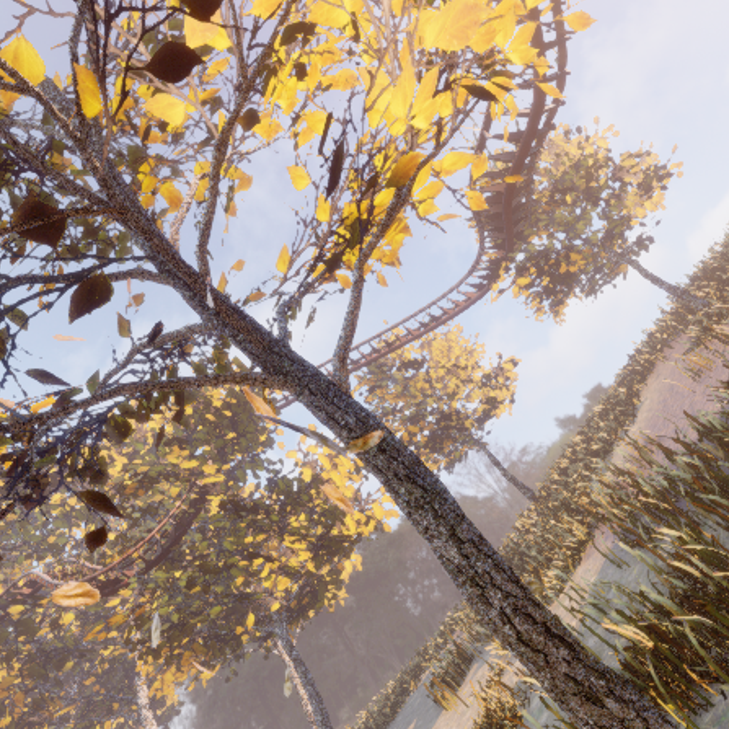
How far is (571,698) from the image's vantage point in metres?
4.25

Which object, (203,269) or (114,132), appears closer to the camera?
(203,269)

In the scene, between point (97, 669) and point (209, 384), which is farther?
point (97, 669)

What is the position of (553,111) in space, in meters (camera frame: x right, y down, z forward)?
(5.89, -8.05, 16.76)

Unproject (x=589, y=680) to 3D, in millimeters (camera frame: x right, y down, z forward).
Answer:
(1648, 2348, 4267)

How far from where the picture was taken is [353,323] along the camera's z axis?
5.04 metres

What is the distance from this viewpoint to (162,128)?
8.38m

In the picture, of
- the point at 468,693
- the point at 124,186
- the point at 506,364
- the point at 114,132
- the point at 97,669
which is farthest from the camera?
the point at 97,669

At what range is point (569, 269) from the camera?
923 inches

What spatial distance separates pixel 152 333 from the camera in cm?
456

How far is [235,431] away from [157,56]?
27014 millimetres

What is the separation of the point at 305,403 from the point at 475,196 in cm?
448

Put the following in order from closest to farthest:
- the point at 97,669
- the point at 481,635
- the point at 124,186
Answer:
the point at 124,186 → the point at 481,635 → the point at 97,669

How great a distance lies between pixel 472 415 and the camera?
31455 millimetres

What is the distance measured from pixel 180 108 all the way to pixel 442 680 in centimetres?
2393

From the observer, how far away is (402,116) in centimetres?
443

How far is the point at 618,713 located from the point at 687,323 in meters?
27.6

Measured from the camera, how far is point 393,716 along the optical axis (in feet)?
102

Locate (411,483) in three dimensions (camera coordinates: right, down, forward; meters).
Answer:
(0.36, 0.97, 4.47)

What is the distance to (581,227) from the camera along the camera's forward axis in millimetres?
22321

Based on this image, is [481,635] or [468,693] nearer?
[468,693]

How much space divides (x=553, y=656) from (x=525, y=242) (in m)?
23.9

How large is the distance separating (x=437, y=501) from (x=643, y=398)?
24.6 metres
